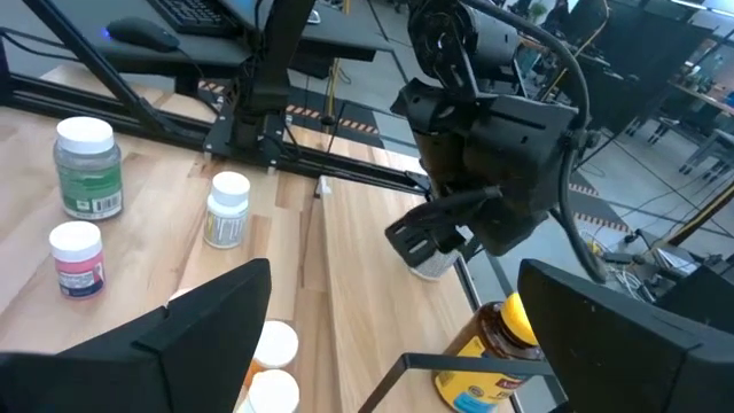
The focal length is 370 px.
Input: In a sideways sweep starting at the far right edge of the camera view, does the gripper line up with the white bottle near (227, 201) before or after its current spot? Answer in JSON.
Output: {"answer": "after"}
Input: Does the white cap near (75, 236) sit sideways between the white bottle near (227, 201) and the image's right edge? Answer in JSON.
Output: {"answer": "no"}
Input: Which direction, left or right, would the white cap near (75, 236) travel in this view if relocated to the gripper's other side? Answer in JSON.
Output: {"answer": "right"}
